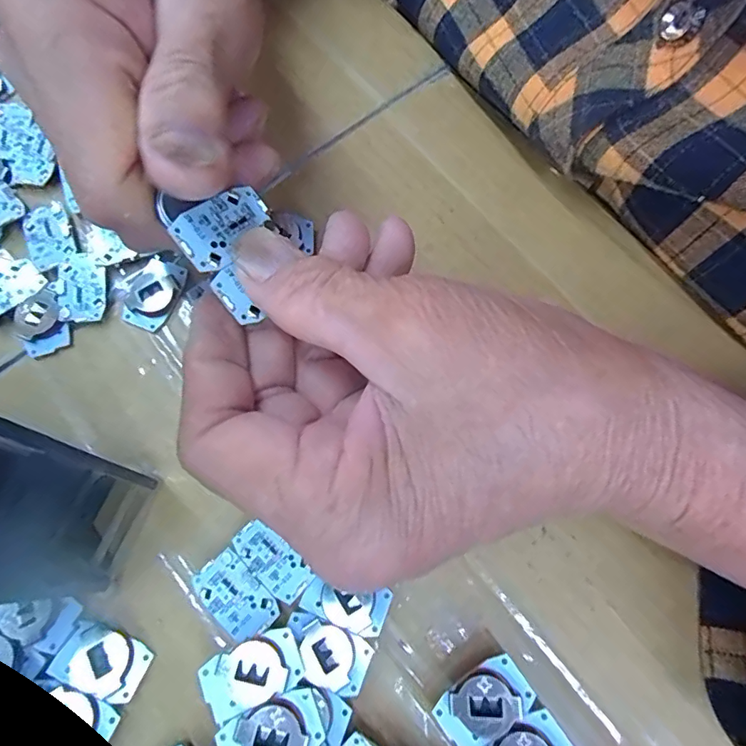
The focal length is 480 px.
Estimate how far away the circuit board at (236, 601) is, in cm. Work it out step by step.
Opposite edges: (206, 564), (264, 631)
True size ≈ 3.0 cm
Size in pixels = √((264 - 206)² + (631 - 564)²) = 89 px
Depth = focal length · true size / size in pixels = 480 · 3.0 / 89 = 16.2 cm
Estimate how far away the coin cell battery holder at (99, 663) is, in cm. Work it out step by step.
Opposite edges: (64, 644), (141, 682)
True size ≈ 2.8 cm
Size in pixels = √((141 - 64)² + (682 - 644)²) = 86 px
Depth = focal length · true size / size in pixels = 480 · 2.8 / 86 = 15.6 cm
